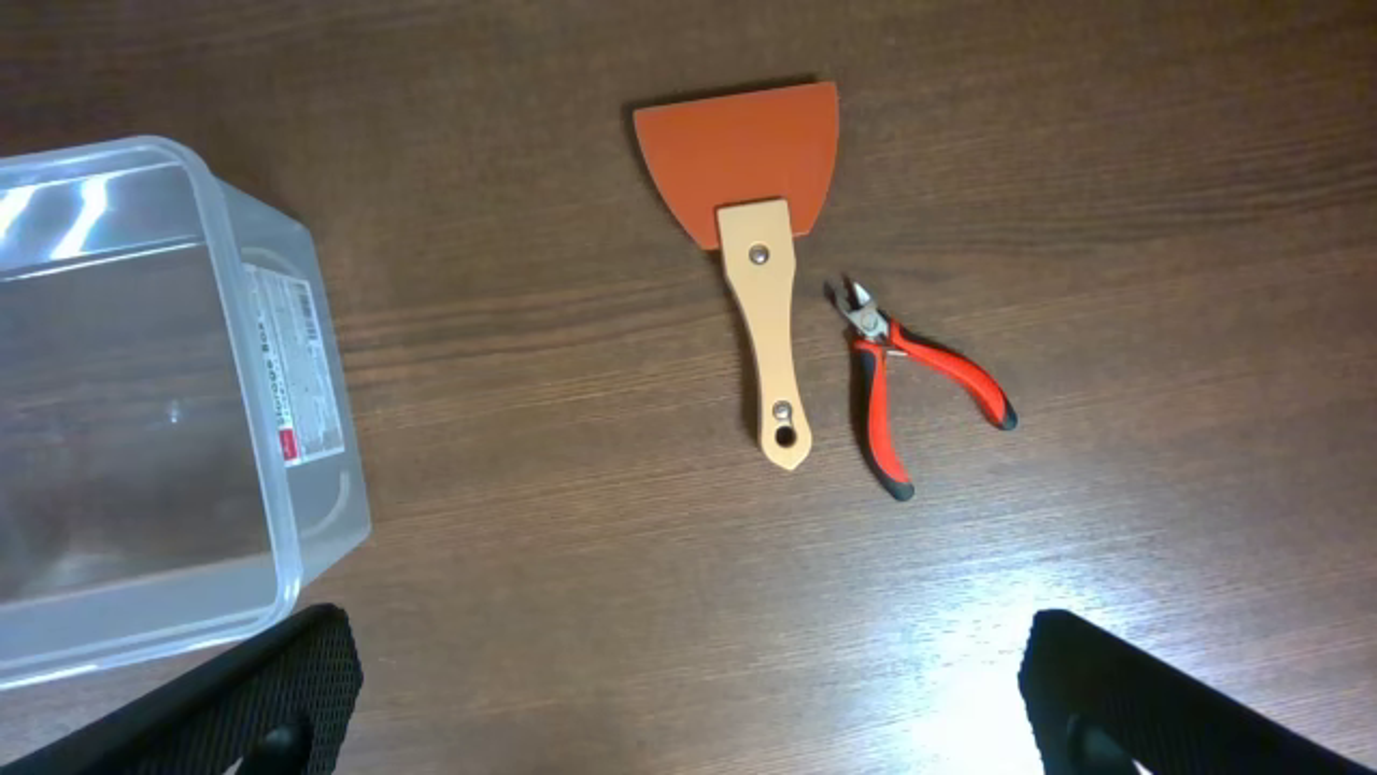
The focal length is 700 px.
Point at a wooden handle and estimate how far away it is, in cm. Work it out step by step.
Pixel: (754, 229)
Edge pixels: (751, 205), (788, 467)
Size in the image = sqrt((788 - 751)^2 + (467 - 205)^2) = 265 px
Actual size: about 12.8 cm
Distance = focal length * actual size / size in the image = 700 * 12.8 / 265 = 33.8 cm
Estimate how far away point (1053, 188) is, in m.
0.355
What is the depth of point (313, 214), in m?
0.348
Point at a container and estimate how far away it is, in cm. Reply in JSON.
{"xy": [183, 504], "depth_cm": 35.1}
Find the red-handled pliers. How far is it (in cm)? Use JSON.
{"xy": [883, 332], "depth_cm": 34.6}
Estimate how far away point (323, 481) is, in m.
0.300
